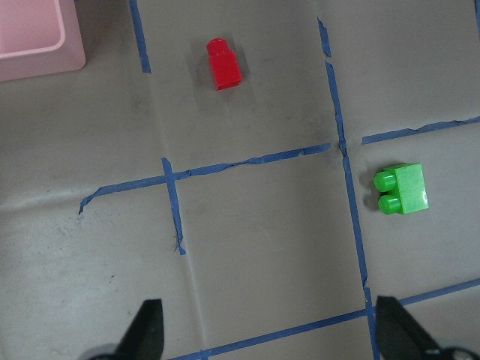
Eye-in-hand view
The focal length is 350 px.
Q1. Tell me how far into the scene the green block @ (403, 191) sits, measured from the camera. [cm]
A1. around 45.8 cm

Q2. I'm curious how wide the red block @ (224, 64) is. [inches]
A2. around 1.4 in

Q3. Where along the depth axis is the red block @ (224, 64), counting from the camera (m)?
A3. around 0.421 m

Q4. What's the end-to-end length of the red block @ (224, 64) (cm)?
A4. around 6.2 cm

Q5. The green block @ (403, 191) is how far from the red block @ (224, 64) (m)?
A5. around 0.282 m

